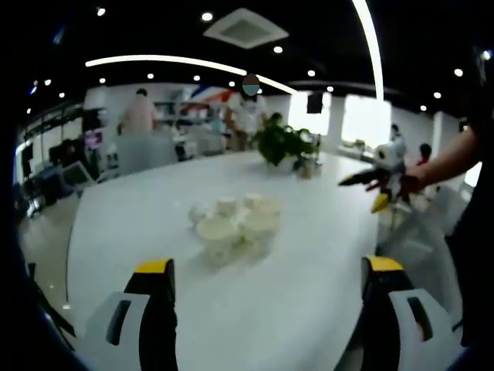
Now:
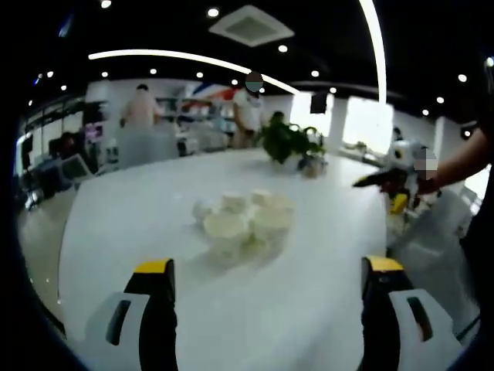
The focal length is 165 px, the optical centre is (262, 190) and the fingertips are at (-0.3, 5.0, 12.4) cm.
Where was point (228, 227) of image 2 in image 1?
[219, 230]
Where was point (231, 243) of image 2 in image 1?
[224, 244]
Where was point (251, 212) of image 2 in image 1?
[241, 216]
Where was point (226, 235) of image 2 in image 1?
[218, 237]
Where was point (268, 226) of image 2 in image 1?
[257, 229]
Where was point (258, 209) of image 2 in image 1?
[249, 212]
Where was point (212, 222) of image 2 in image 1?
[205, 227]
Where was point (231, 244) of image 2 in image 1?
[224, 245]
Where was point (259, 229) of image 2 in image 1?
[249, 232]
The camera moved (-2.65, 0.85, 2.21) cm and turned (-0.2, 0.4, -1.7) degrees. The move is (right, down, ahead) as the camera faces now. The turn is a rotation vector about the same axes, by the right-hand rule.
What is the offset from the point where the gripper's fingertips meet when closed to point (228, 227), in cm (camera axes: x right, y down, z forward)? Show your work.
Same point in image 1: (219, 230)
Lens distortion: too large to triangulate
Depth by eye ≈ 26.9 cm
Right of the camera ≈ -5.7 cm
Down from the camera ≈ 6.3 cm
From the fingertips = (right, down, depth) - fingertips = (-5.7, 6.3, 26.9) - (-0.3, 5.0, 12.4) = (-5.4, 1.3, 14.5) cm
Between the fingers? no
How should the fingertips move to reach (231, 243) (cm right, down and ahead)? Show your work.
Same point in image 1: (224, 244)
Lens distortion: too large to triangulate
Depth by eye ≈ 25.1 cm
Right of the camera ≈ -4.9 cm
Down from the camera ≈ 8.5 cm
From the fingertips = (right, down, depth) - fingertips = (-4.9, 8.5, 25.1) - (-0.3, 5.0, 12.4) = (-4.6, 3.5, 12.7) cm
Between the fingers? no
